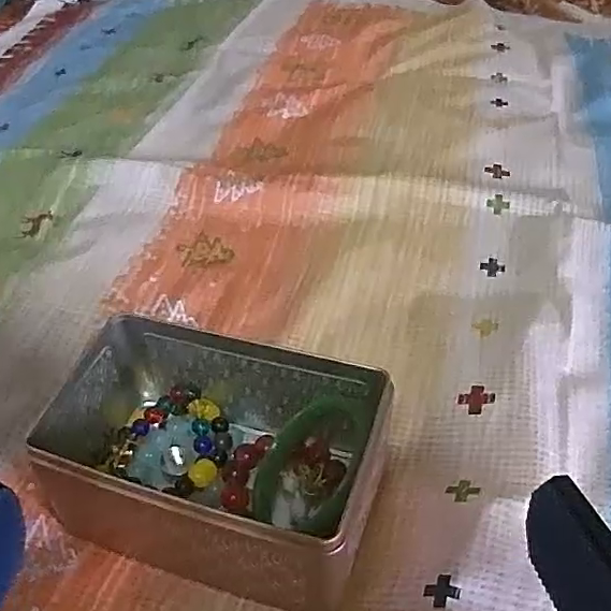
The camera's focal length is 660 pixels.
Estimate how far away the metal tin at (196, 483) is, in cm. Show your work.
Real span ≈ 11.2 cm
Edges: (171, 571), (238, 339)
Apparent span = √((238 - 171)² + (571 - 339)²) = 241 px
Distance from the camera = focal length × real span / apparent span = 660 × 11.2 / 241 = 30.7 cm
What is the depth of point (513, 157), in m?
0.506
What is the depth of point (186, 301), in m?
0.418
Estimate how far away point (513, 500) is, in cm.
29.1
